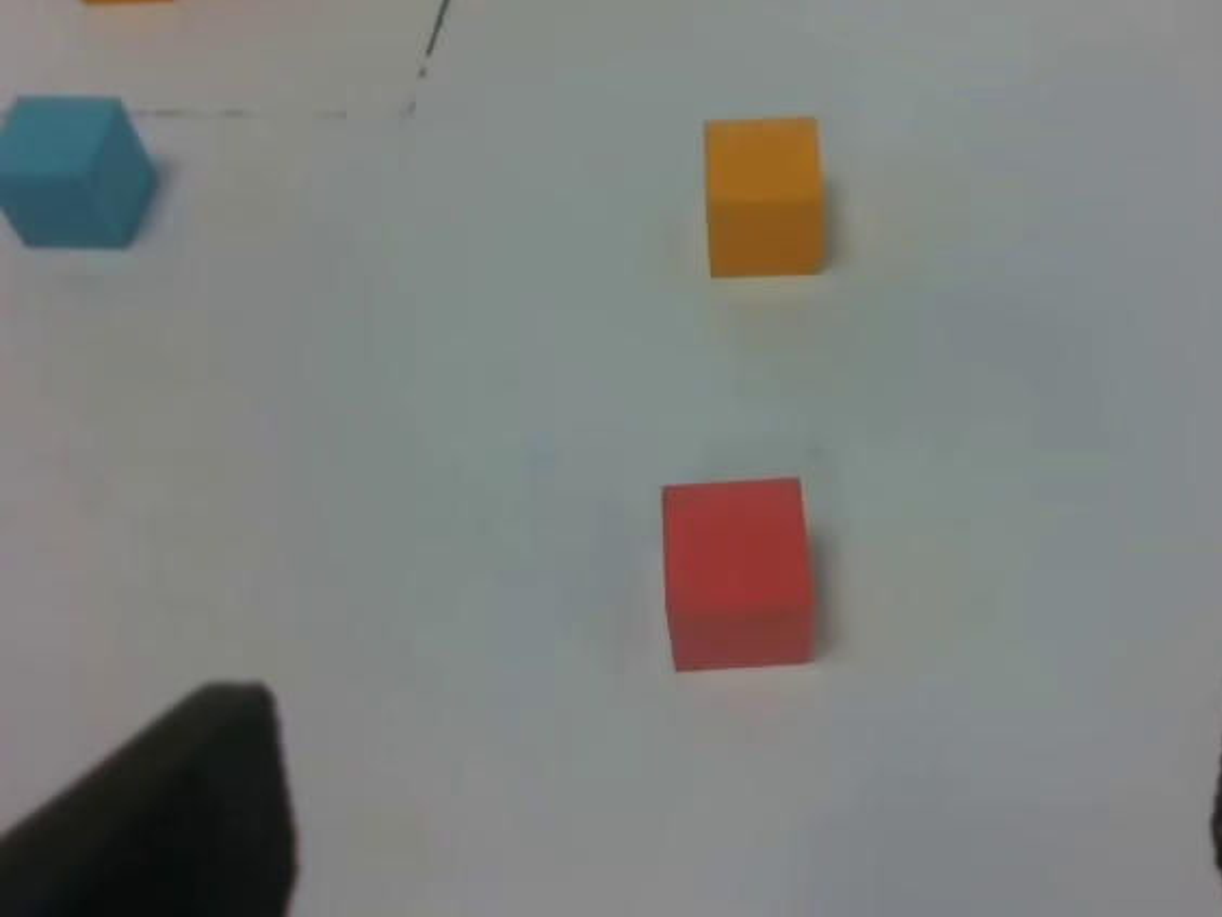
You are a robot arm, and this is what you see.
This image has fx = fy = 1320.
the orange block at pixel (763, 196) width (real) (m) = 0.038
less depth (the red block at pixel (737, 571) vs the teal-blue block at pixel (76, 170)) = red block
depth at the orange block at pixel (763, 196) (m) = 0.429
